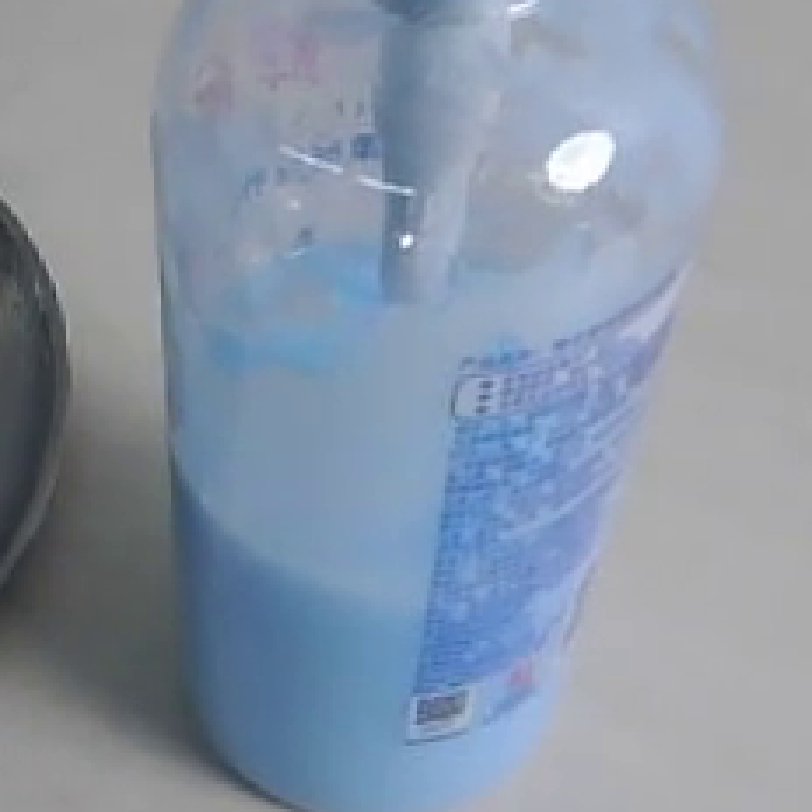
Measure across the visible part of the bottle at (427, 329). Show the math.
True span ≈ 8.2 cm
Endpoints: (162, 329), (670, 329)
Span in pixels = 670 − 162 = 508 px
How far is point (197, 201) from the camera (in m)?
0.26
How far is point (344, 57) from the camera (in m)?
0.24
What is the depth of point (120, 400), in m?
0.44
